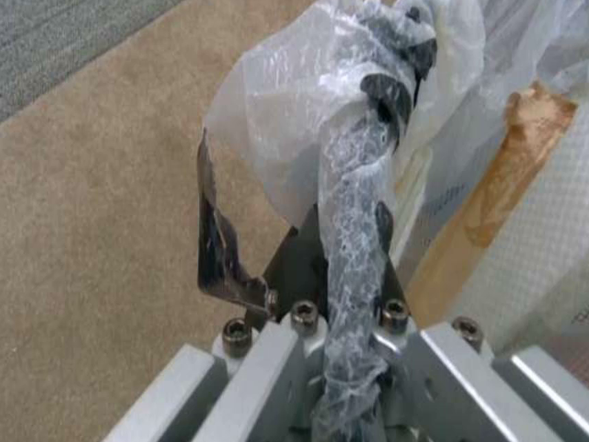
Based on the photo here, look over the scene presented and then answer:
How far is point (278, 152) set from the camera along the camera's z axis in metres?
0.137

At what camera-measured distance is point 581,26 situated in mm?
153

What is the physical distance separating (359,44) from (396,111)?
0.078 feet

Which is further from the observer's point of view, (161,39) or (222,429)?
(161,39)

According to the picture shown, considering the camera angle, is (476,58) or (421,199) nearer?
(476,58)

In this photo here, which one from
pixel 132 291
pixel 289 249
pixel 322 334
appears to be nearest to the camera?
pixel 322 334

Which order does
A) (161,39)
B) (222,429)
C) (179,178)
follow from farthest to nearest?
1. (161,39)
2. (179,178)
3. (222,429)

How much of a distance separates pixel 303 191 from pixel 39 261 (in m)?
0.370

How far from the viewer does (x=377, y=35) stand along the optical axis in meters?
0.125

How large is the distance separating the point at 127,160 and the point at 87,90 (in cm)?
11.2

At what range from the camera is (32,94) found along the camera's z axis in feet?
1.509

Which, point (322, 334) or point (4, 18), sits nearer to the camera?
point (322, 334)

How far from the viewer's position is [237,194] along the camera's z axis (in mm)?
485

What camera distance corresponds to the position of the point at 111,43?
1.756 feet

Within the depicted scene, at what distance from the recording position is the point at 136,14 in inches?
22.87

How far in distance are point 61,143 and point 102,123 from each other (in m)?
0.055

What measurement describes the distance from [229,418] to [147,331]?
349 millimetres

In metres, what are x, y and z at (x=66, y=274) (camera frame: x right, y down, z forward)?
(-0.256, 0.045, 0.374)

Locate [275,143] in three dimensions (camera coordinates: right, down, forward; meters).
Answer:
(-0.008, -0.023, 0.136)

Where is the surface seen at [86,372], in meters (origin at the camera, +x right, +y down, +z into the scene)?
(-0.214, 0.117, 0.340)

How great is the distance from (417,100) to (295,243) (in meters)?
0.064

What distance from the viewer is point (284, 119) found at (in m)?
0.132

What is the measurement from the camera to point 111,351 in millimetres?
355
